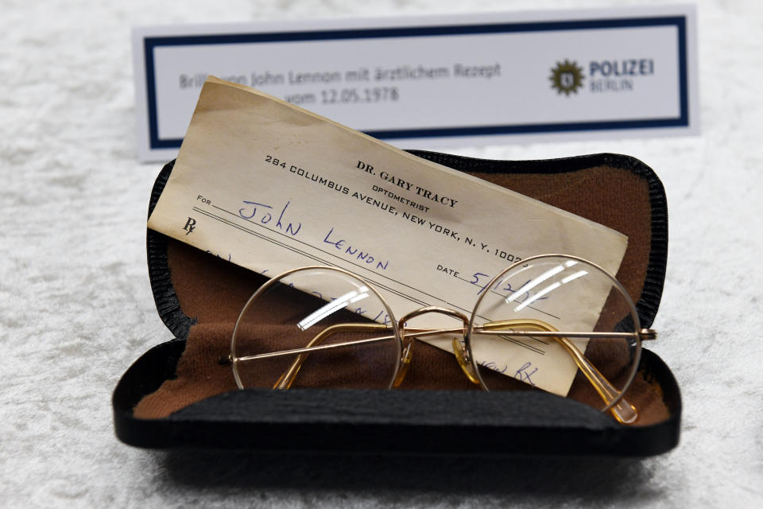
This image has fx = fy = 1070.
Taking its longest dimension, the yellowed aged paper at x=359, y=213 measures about 5 inches.
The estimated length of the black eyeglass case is 6 inches.
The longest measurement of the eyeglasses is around 5 inches.
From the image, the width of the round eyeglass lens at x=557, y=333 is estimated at 2 inches.
